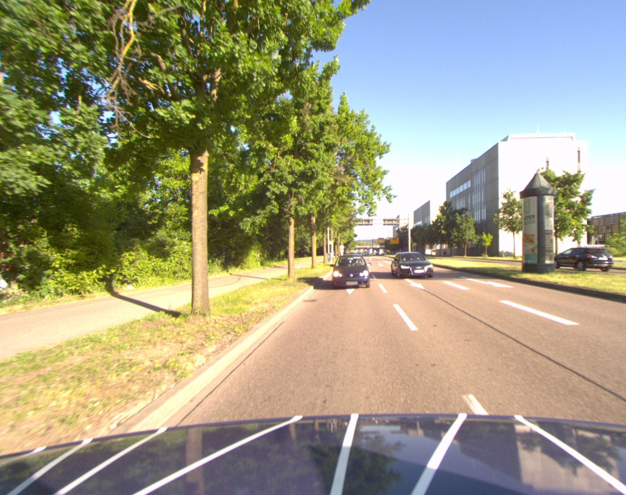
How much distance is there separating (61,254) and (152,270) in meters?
4.11

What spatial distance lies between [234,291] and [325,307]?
5.45 metres

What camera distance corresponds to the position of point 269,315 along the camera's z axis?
848cm

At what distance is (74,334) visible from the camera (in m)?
6.92

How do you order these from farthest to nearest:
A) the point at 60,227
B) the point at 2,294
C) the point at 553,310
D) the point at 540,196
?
the point at 540,196 > the point at 60,227 > the point at 2,294 > the point at 553,310

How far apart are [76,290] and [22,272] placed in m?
1.42

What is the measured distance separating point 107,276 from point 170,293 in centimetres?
266

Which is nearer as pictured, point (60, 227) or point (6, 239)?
point (6, 239)

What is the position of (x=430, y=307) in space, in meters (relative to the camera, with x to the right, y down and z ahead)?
(3.51, 1.76, 8.97)

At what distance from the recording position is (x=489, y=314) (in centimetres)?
768

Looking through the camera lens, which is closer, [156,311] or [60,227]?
[156,311]

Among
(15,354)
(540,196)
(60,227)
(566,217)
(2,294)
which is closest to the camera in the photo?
(15,354)

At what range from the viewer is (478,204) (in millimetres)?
71981

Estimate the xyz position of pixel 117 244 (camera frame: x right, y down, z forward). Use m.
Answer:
(-7.08, -0.08, 12.99)

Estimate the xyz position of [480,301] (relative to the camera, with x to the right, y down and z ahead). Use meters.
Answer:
(5.37, 1.71, 9.46)

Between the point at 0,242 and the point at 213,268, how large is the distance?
10.7 meters

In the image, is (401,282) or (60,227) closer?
(60,227)

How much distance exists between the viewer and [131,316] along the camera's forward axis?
8.61 meters

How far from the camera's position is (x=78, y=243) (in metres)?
10.3

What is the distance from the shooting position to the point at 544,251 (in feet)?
47.6

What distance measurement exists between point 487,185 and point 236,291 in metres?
69.7

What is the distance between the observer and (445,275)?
19086 mm

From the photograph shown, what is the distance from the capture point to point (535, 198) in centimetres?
1474
